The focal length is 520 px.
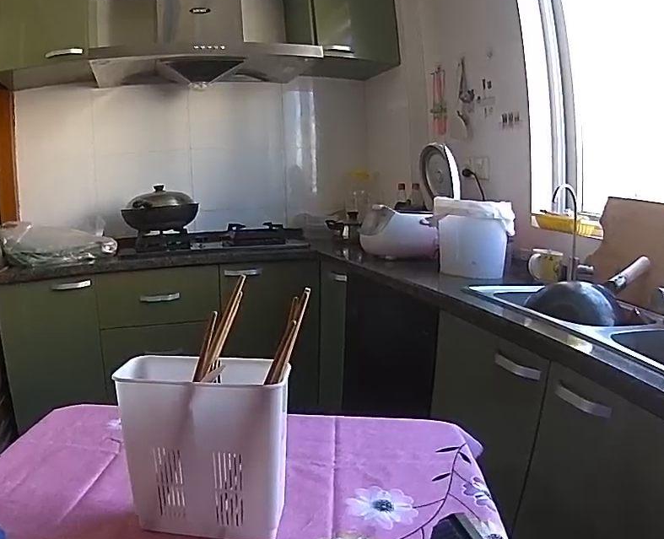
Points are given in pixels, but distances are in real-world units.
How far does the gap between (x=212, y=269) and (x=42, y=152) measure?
107.0 centimetres

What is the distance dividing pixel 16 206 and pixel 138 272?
83.1cm

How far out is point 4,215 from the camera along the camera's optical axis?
6.402 ft

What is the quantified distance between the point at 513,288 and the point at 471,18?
1184mm

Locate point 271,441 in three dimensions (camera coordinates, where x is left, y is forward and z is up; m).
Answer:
(0.047, 0.395, -0.136)

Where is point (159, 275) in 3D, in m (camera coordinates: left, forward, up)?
(0.641, 1.875, -0.012)

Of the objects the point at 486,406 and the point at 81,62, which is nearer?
the point at 486,406

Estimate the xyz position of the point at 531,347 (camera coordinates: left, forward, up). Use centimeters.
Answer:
(-37.6, 91.2, -12.4)

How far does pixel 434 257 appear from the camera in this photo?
178.7 cm

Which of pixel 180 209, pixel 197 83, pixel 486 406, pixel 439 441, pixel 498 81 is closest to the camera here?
pixel 439 441

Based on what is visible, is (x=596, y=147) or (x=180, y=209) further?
(x=180, y=209)

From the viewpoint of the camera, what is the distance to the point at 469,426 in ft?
3.649

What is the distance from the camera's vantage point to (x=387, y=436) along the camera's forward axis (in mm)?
648

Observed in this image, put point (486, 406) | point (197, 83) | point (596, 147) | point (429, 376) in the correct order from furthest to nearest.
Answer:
point (197, 83) > point (596, 147) > point (429, 376) > point (486, 406)

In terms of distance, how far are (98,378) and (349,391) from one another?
38.50 inches

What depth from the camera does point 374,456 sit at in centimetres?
59.1

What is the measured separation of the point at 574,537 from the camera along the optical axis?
75.2 centimetres

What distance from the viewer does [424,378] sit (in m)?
1.320

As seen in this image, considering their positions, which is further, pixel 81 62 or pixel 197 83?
pixel 197 83

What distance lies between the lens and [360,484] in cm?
52.7

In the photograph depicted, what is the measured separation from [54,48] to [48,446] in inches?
72.07

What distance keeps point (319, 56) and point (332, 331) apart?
3.713 feet

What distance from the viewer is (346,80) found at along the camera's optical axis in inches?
103.12
